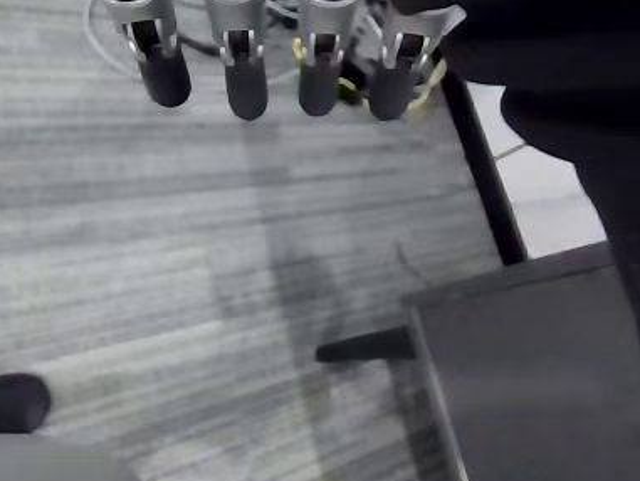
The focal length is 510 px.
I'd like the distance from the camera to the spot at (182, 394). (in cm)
62.3cm

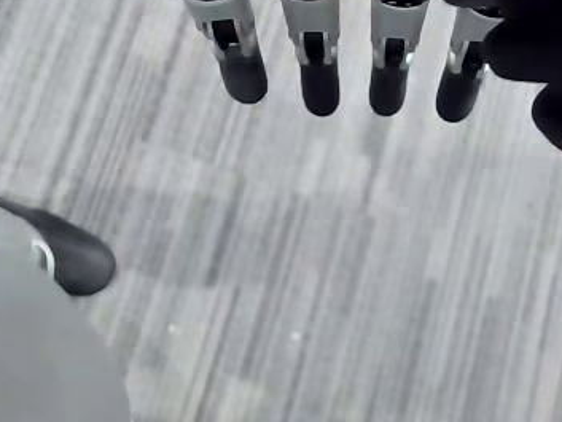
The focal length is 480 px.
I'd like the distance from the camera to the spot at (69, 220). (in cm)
58.2cm

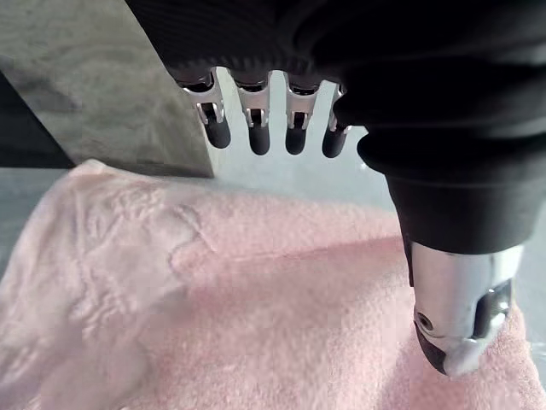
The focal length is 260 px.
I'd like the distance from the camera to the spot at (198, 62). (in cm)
8.2cm

